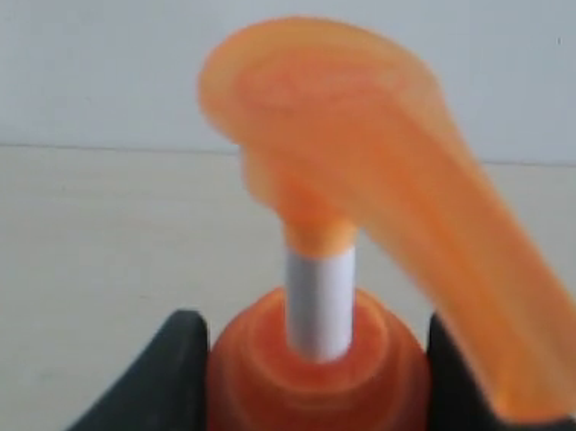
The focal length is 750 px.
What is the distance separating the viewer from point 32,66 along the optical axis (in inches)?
21.89

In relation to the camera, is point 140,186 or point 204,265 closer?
point 204,265

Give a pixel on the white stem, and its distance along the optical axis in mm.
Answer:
(320, 302), 100 mm

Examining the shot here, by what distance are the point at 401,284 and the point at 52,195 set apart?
10.99 inches

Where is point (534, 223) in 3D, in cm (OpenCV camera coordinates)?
(16.7, 0.5, 50.5)

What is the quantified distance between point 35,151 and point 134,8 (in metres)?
0.185

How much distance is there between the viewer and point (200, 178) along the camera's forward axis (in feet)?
1.911

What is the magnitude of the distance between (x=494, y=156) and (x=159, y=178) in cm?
25.5

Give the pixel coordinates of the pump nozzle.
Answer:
(369,178)

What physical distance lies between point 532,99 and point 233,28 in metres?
0.209

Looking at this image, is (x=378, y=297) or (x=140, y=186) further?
(x=140, y=186)

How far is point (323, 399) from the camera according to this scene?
94mm

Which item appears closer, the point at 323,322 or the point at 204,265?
the point at 323,322

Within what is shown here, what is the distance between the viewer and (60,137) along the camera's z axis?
601mm

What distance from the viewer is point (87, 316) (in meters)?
0.480

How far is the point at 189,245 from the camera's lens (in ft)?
1.713

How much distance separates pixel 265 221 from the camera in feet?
1.752

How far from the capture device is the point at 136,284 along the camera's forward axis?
49.8cm

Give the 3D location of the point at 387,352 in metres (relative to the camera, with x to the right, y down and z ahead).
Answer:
(0.013, 0.018, 0.101)
